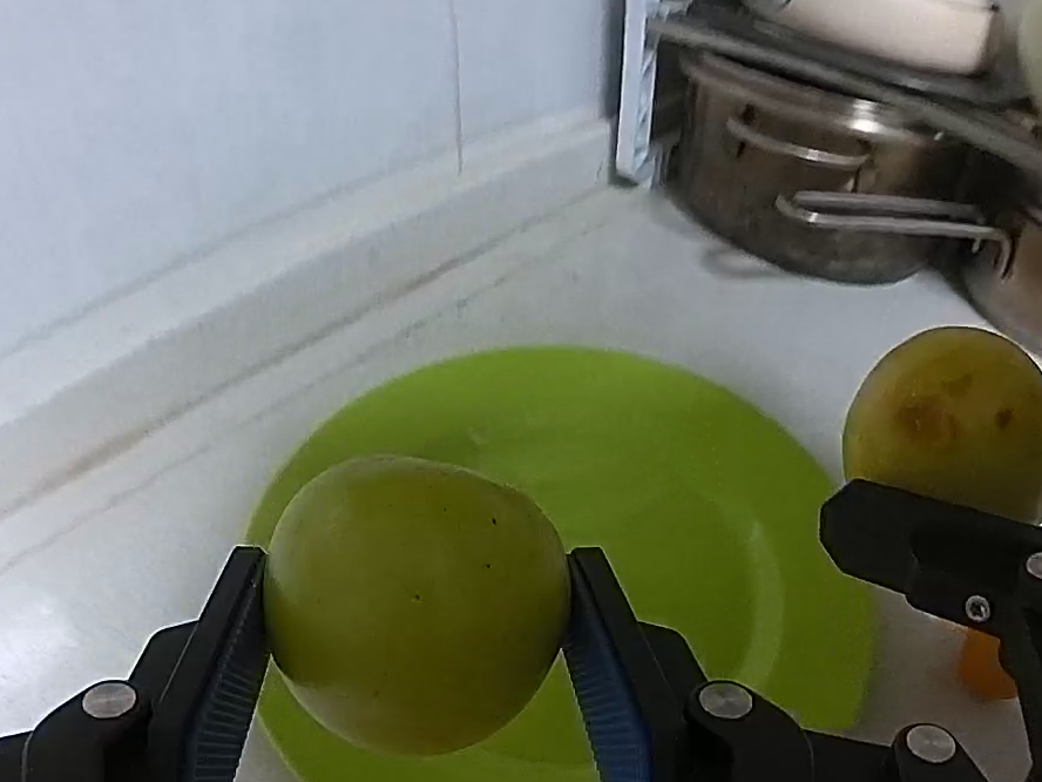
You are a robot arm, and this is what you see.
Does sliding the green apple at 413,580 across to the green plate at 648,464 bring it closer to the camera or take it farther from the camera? farther
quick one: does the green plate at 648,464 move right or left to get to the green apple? left
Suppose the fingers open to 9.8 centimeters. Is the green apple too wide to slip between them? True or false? false
